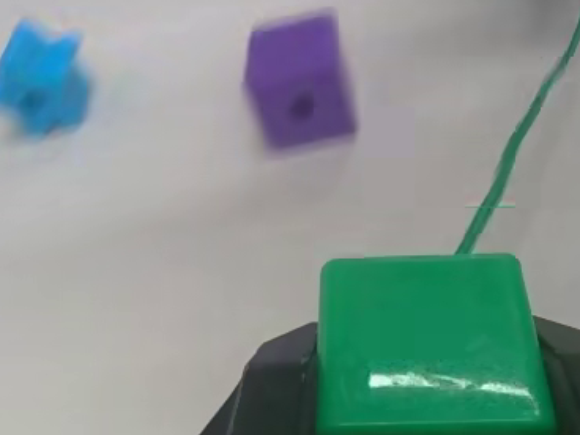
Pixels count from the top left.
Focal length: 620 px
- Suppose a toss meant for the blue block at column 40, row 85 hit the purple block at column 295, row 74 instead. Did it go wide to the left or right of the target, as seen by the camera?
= right
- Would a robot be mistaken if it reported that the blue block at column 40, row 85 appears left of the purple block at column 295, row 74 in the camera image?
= no
